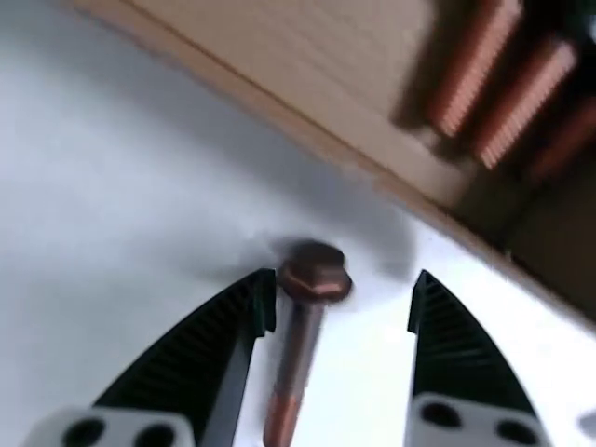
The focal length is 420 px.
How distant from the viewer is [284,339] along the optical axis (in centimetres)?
13.9

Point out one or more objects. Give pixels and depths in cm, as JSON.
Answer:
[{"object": "long copper bolt", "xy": [296, 354], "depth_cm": 13.3}]

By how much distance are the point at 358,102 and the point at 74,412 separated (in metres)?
0.095

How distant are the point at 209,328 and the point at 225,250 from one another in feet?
0.099

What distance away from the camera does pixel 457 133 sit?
0.119m

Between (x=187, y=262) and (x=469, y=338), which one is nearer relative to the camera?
(x=469, y=338)

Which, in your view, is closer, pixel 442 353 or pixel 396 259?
pixel 442 353

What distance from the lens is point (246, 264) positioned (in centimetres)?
13.1

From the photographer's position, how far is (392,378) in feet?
0.487

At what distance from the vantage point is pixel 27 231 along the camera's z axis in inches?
4.76

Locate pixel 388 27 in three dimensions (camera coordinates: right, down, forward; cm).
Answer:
(2.3, -5.1, 10.8)

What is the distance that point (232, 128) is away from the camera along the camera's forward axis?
0.117 metres

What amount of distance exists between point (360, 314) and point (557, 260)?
0.059 m

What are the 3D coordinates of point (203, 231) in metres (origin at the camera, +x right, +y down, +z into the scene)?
(-0.028, 0.002, 0.126)

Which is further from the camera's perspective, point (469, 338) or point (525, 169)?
point (525, 169)

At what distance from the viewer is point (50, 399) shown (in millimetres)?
139

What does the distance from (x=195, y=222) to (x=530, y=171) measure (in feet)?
0.321

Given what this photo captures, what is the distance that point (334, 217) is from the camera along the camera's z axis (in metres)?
0.129
